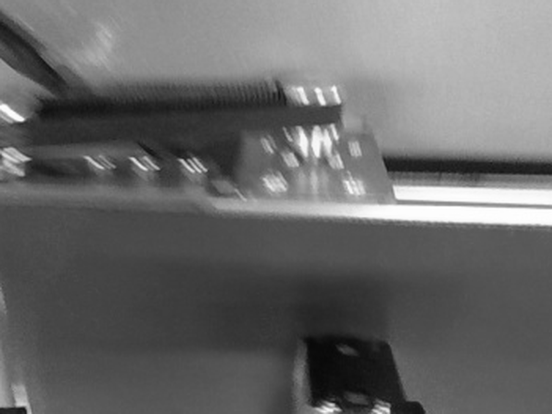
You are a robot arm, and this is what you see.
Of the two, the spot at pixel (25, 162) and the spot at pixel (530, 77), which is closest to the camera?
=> Looking at the spot at pixel (25, 162) and the spot at pixel (530, 77), the camera sits closer to the spot at pixel (25, 162).
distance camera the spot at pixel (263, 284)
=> The photo places the spot at pixel (263, 284) at a depth of 19.4cm.
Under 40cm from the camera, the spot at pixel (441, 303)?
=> yes
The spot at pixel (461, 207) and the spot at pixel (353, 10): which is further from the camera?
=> Between the spot at pixel (353, 10) and the spot at pixel (461, 207), the one that lies farther from the camera is the spot at pixel (353, 10).
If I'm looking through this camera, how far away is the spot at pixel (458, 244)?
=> In camera coordinates, the spot at pixel (458, 244) has a depth of 18.7cm.
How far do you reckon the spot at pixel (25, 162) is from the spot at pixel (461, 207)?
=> Straight-line distance, the spot at pixel (25, 162) to the spot at pixel (461, 207): 13.2cm.
